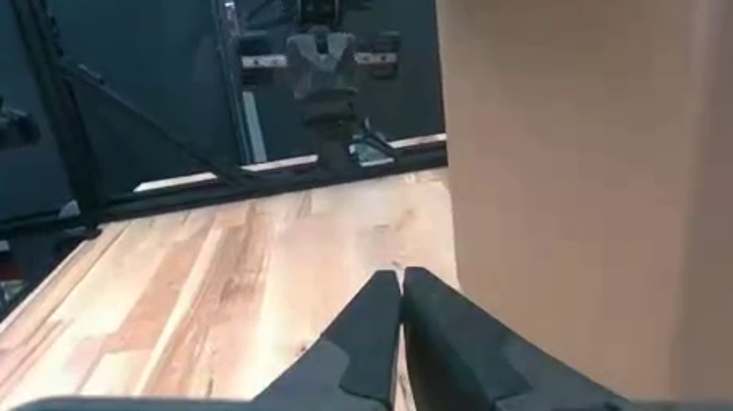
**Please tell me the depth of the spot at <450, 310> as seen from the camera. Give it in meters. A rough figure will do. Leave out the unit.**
0.08

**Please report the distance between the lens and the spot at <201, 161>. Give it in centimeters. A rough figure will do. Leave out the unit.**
78

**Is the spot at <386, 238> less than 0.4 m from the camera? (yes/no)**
no

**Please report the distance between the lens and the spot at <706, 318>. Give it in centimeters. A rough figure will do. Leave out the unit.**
17

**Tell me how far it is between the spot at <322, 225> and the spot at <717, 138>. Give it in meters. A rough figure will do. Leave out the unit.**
0.51

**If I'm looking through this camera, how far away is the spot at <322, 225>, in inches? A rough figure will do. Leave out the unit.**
25

